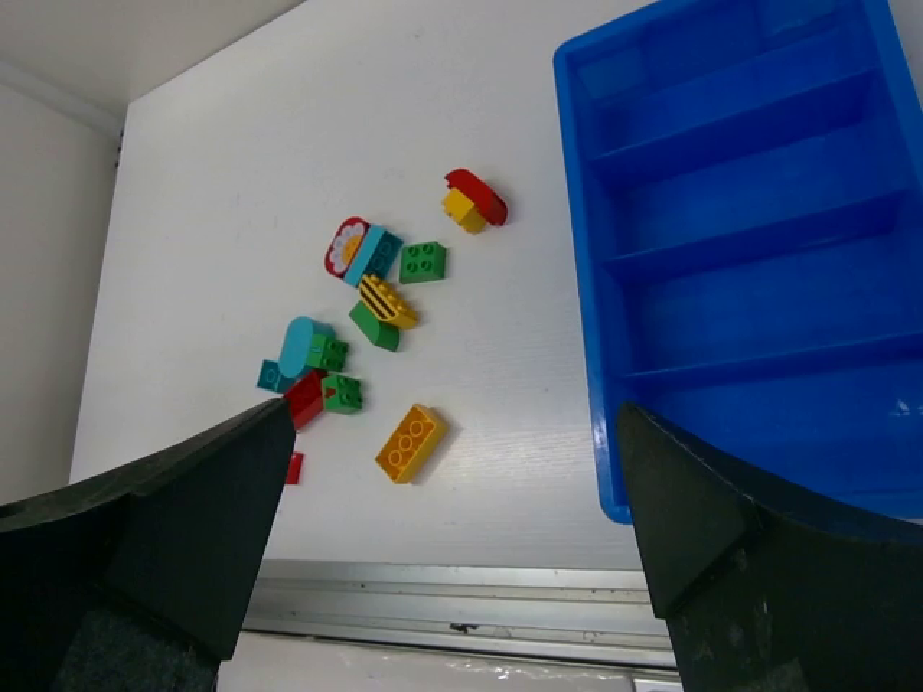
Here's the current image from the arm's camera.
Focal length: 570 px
Q: quick one: does the blue tray seen at 742,136 move right or left to get to the yellow brick seen at 411,443?
A: left
Q: Regarding the picture, is the blue tray seen at 742,136 down or up from the yellow brick seen at 411,443?
A: up
Q: Will the fingertips go beyond the yellow brick seen at 411,443 if the gripper is pushed forward 0.3 m? Yes or no?
A: yes
